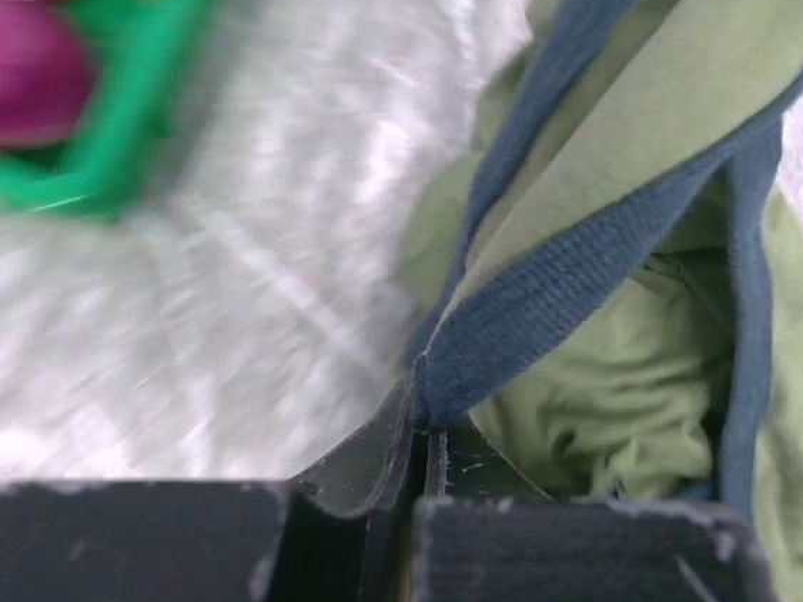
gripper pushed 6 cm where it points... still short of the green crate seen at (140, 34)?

yes

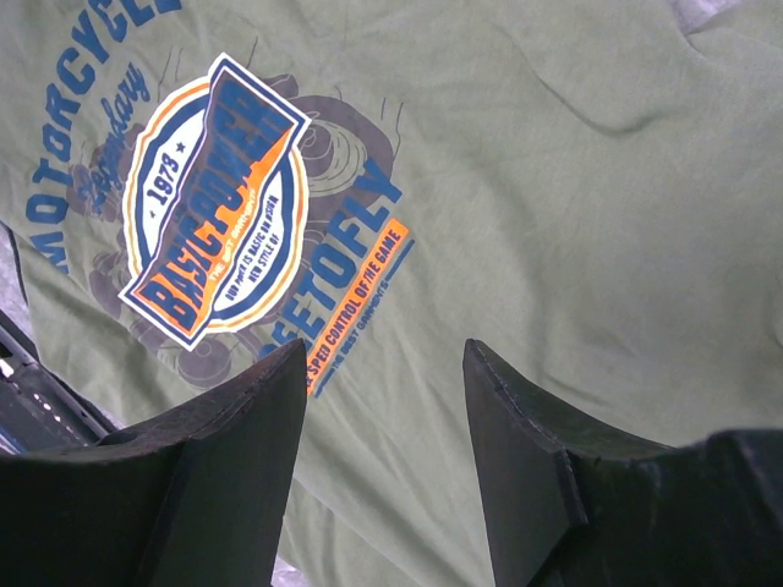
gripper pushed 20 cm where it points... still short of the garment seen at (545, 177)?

no

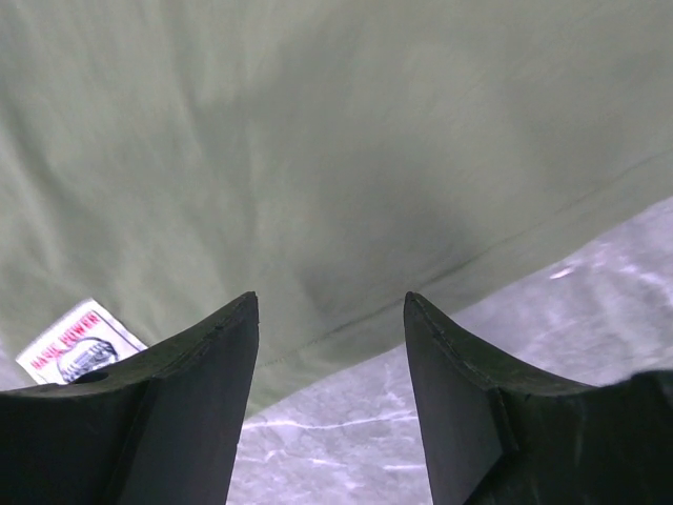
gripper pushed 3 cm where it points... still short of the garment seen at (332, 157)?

yes

